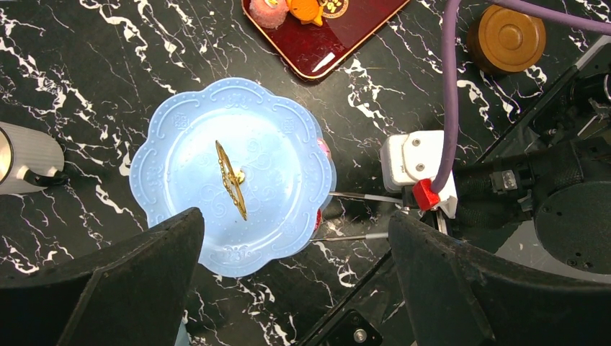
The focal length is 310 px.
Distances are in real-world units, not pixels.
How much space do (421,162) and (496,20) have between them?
1.284 feet

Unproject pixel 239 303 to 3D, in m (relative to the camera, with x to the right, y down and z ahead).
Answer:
(-0.089, 0.188, 0.457)

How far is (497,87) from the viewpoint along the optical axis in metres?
0.501

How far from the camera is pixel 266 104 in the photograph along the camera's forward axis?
256mm

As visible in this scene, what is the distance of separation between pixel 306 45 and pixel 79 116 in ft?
1.136

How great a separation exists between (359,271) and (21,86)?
556mm

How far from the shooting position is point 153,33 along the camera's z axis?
1.489 feet

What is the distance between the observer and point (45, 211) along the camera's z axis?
435 millimetres

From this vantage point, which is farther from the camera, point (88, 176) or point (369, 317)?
point (369, 317)

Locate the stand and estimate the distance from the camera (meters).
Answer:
[216, 144], 0.249 meters

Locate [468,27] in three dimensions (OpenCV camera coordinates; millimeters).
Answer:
(273, -241, 499)

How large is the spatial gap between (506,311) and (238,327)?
457mm

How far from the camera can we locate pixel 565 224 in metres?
0.197

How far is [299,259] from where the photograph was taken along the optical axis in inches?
18.36

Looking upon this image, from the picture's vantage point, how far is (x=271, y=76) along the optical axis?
468 millimetres

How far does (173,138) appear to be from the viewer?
24.5 cm

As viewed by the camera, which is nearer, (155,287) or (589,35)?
(155,287)

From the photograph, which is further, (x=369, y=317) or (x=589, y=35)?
(x=589, y=35)
